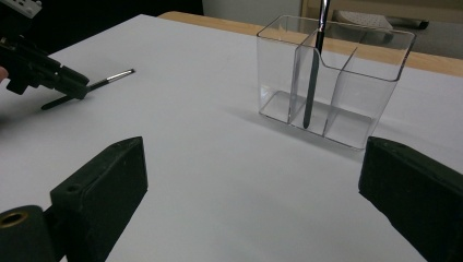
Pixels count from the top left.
how wide the organizer is? roughly 12.4 cm
Estimate depth: the organizer. roughly 23.1 cm
